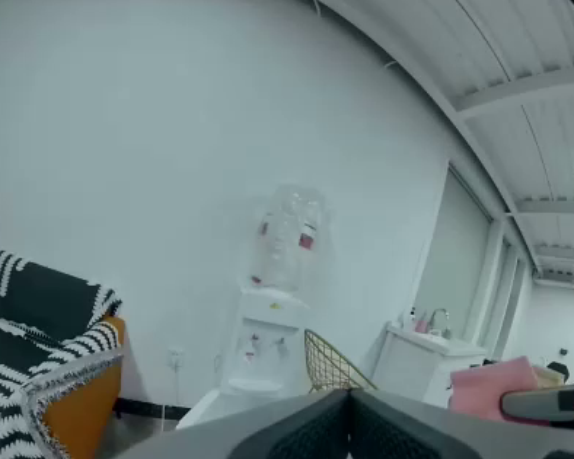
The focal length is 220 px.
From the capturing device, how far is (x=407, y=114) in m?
1.62

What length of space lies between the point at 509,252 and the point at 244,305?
159.26 inches

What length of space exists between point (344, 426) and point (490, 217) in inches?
138.97

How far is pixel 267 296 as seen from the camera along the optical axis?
2.844 ft

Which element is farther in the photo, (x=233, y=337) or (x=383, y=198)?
(x=383, y=198)

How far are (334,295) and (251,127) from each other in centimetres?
106.7

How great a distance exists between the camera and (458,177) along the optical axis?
1.98 m

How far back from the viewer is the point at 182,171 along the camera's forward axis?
110.0cm

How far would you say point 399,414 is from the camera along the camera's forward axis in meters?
0.06

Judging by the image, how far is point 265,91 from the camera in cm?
126.8

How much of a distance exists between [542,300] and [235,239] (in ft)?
17.79

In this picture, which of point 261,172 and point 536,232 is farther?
point 536,232

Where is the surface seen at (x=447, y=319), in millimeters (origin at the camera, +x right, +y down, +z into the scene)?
(1606, 863, 1687)

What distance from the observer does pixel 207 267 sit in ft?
3.56

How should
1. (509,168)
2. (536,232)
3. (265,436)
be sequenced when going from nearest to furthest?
(265,436) < (509,168) < (536,232)

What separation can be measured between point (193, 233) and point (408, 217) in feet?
4.72

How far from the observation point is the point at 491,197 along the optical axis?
2041 millimetres

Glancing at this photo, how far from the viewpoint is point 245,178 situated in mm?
1187

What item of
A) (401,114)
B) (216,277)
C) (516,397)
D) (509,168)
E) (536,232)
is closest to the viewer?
(516,397)

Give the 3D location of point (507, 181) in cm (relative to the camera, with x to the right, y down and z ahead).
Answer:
(269.6, -80.7, 197.1)

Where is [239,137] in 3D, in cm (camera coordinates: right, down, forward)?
(-25.8, -48.8, 120.0)

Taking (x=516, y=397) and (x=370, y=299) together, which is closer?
(x=516, y=397)

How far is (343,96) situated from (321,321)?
148.8 cm
